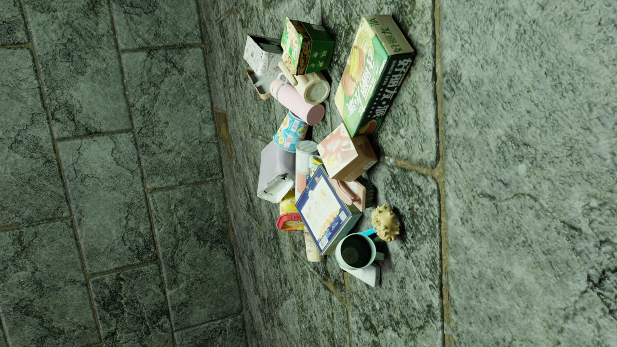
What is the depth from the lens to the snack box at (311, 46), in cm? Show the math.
Edges: (299, 20), (299, 75)
Actual span across the view ≈ 13.8 cm
Span in the image = 75 - 20 = 55 px
Focal length ≈ 440 px
Depth = focal length * actual span / span in the image = 440 * 13.8 / 55 = 110.4 cm
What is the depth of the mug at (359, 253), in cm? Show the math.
Edges: (335, 255), (384, 255)
Actual span across the view ≈ 11.7 cm
Span in the image = 384 - 335 = 49 px
Depth = focal length * actual span / span in the image = 440 * 11.7 / 49 = 105.1 cm
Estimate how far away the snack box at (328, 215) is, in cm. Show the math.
Edges: (319, 165), (325, 255)
Actual span across the view ≈ 24.6 cm
Span in the image = sqrt((325 - 319)^2 + (255 - 165)^2) = 90 px
Depth = focal length * actual span / span in the image = 440 * 24.6 / 90 = 120.3 cm
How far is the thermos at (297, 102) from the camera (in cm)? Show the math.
Edges: (272, 81), (321, 119)
Actual span across the view ≈ 18.0 cm
Span in the image = sqrt((321 - 272)^2 + (119 - 81)^2) = 62 px
Depth = focal length * actual span / span in the image = 440 * 18.0 / 62 = 127.7 cm
